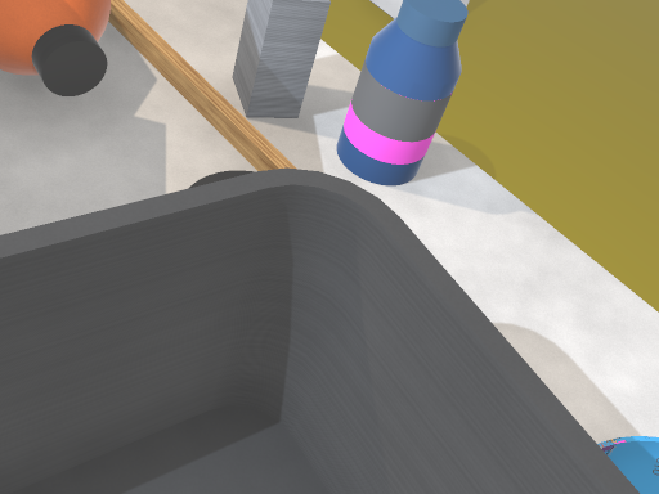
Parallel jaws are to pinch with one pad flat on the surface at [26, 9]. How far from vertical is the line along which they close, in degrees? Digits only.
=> 52
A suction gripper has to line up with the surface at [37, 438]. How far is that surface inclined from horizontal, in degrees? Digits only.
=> 90
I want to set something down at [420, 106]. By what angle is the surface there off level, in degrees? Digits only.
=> 90
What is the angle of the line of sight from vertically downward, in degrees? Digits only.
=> 46
